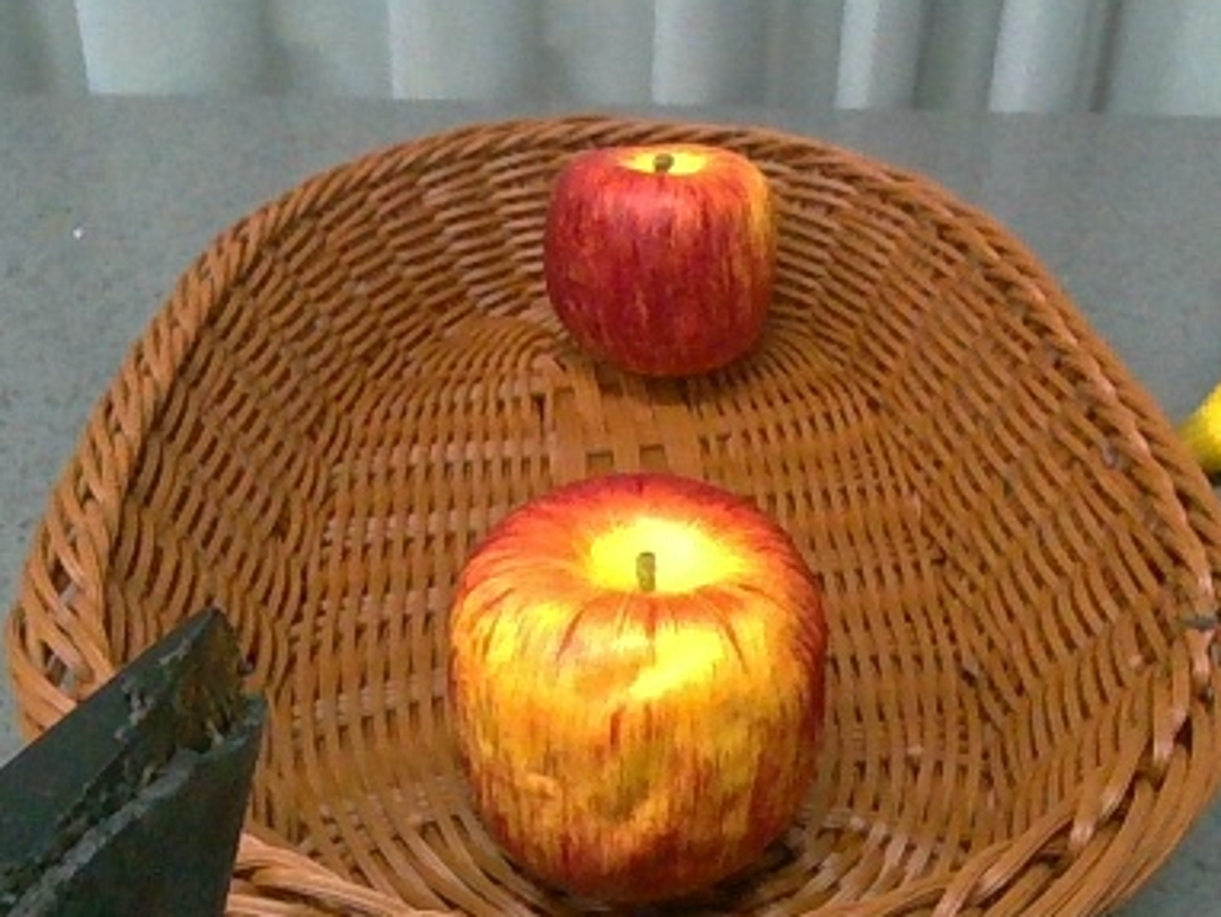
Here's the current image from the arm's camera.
Set the gripper width for the red apple near <660, 231>: how wide is it? around 68 millimetres
